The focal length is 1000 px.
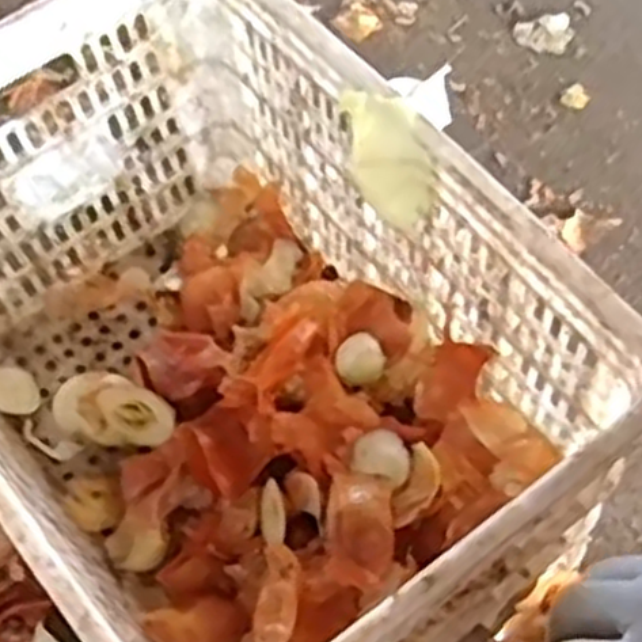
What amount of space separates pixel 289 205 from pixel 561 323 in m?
0.356

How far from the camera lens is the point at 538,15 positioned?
110.9cm

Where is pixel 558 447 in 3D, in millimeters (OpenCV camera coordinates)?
(178, 95, 738)

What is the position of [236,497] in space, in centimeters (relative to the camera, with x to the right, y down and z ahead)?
(-6.4, 13.5, 75.4)

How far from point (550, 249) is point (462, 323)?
6.25 inches

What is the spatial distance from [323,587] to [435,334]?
0.238 metres

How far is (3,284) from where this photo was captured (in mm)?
891

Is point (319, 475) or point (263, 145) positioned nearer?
point (319, 475)

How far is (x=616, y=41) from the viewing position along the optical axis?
108.2cm

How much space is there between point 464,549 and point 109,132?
0.499 m

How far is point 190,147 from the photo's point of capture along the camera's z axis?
36.62 inches

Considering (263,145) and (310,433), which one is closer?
(310,433)

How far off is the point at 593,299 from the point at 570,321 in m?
0.035

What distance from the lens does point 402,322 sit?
0.808 meters

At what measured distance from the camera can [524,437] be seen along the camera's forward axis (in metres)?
0.746

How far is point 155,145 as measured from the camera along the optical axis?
35.56 inches

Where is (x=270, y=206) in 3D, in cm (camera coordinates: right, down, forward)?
(-4.6, -10.3, 94.2)

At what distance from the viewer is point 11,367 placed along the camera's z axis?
0.907 m

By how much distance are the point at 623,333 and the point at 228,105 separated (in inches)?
17.77

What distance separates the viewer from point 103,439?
831mm
